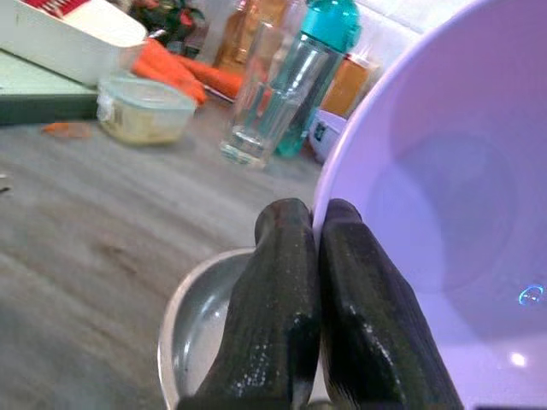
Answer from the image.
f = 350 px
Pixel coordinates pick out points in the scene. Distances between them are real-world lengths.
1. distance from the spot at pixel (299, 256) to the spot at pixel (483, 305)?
Somewhere around 4.3 in.
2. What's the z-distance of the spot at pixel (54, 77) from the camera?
Depth: 12.8 in.
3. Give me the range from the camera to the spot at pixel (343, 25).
Roughly 16.4 in.
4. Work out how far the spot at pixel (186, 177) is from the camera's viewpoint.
Roughly 12.7 in from the viewpoint.
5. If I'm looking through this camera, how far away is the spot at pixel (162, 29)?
Approximately 22.3 in.
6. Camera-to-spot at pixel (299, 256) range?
I'd say 2.6 in.
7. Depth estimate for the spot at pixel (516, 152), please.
Looks like 4.8 in.
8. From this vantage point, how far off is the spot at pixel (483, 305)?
It's 5.3 in away.
